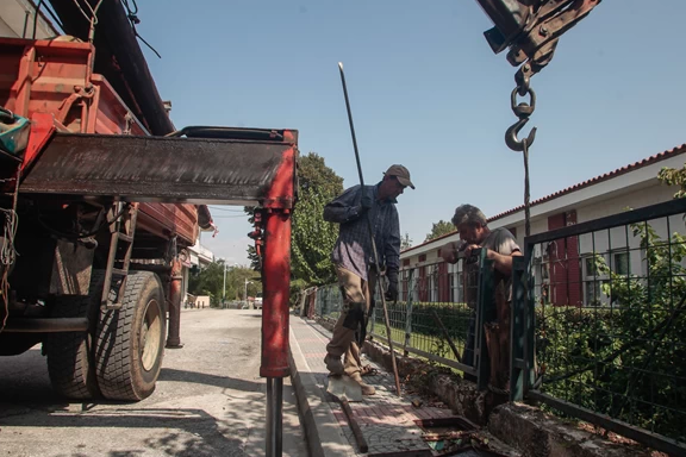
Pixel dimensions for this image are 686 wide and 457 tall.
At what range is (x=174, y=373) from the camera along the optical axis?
6.30m

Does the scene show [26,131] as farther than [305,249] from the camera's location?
No

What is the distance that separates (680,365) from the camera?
2323mm

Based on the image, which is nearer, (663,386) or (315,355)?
(663,386)

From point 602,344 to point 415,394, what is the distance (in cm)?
210

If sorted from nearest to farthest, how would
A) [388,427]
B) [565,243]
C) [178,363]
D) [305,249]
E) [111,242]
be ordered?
1. [565,243]
2. [388,427]
3. [111,242]
4. [178,363]
5. [305,249]

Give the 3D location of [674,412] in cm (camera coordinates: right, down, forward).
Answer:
(143, 79, 211)

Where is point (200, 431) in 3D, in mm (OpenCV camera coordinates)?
(-1106, 1580, 3924)

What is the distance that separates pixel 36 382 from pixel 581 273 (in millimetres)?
5582

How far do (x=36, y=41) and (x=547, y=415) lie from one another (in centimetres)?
431

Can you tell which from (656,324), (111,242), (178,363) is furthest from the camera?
(178,363)

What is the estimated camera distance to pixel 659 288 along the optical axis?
7.99 ft

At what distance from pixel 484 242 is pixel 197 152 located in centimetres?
240

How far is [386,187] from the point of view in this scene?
462 centimetres

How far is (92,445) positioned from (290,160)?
248 centimetres

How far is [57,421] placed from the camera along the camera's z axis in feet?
13.3

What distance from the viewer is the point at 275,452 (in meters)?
2.69

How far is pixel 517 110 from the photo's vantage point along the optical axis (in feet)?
10.6

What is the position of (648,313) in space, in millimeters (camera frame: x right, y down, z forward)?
(1509, 421, 2430)

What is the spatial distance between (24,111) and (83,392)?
2.33 m

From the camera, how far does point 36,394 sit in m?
4.95

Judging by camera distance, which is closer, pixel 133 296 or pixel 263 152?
pixel 263 152

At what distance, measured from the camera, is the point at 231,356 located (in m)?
8.22
